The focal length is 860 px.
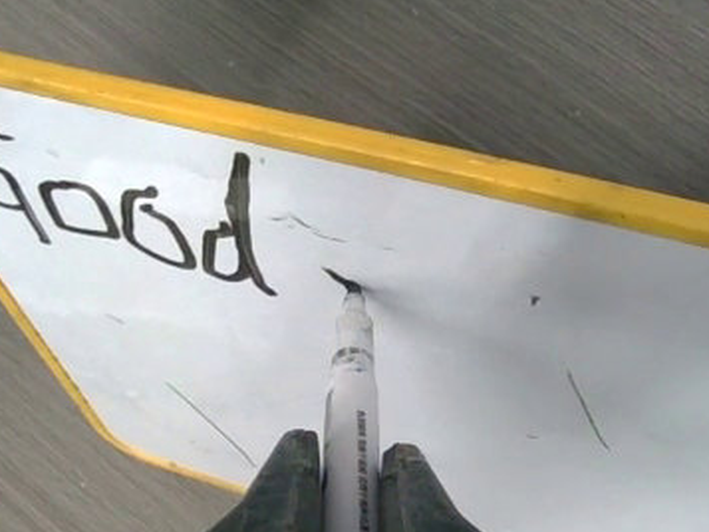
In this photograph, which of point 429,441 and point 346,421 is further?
point 429,441

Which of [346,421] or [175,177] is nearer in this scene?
[346,421]

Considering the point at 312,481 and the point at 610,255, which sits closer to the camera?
the point at 312,481

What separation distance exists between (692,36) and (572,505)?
0.17 meters

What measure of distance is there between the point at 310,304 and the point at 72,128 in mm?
65

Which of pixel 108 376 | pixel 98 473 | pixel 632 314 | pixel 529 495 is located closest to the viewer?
pixel 632 314

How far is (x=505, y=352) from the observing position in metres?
0.19

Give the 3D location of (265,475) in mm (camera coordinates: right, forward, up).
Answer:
(-13, 124, -31)

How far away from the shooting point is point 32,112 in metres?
0.18

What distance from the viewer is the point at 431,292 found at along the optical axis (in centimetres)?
18.3

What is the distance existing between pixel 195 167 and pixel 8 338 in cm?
25.8

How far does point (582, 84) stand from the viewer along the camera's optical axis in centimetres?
32.2

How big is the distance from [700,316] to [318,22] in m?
0.23

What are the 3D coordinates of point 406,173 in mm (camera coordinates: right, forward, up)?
(9, 156, 16)

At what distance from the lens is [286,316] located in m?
0.21

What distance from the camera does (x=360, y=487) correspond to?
12.5 cm

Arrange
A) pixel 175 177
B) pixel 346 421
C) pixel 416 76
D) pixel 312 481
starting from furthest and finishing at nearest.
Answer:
1. pixel 416 76
2. pixel 175 177
3. pixel 346 421
4. pixel 312 481

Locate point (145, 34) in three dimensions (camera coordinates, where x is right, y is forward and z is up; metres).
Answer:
(-0.087, 0.374, 0.096)

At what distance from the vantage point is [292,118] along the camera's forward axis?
162mm

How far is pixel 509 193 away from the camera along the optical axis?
15.0cm

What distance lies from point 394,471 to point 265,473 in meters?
0.02

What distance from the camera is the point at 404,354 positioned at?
8.15 inches
